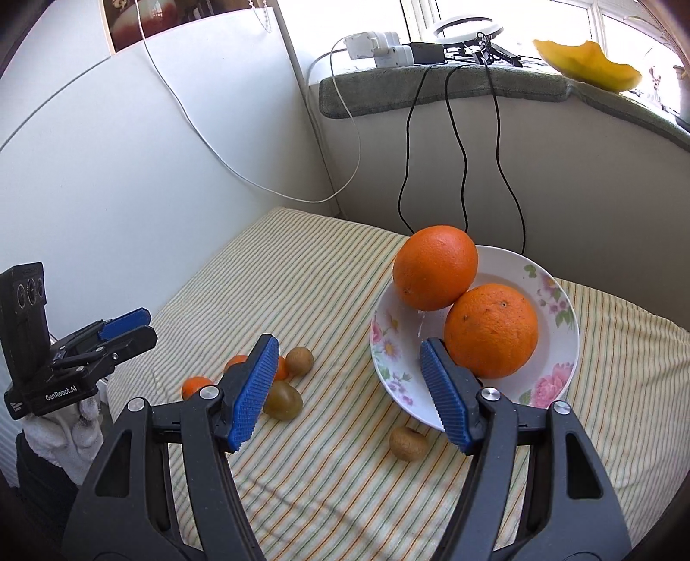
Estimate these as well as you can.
Which is nearer to us in this shot, pixel [203, 354] or pixel [465, 316]?
pixel [465, 316]
i need the depth for pixel [572, 263]
(Unit: centimeters)
32.4
What's the camera's distance to pixel [456, 374] in centimeters?
8.3
Quick one: depth of pixel [428, 115] in centimeters?
32.4
Can you estimate how far pixel [203, 354] is from pixel [572, 263] in centimeters?
55.9
In terms of distance to the camera, which is greater: pixel [237, 213] or pixel [443, 388]?
pixel [237, 213]
In the actual world, pixel [443, 388] is how far from pixel [237, 213] in centimeters?
43.7
